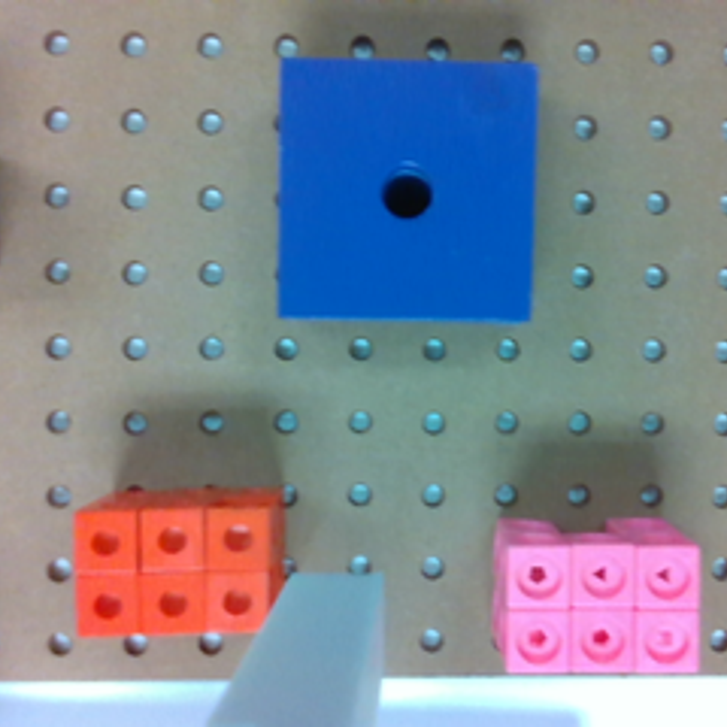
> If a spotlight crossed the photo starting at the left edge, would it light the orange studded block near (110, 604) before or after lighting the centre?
before
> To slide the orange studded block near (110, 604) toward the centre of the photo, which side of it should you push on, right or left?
left
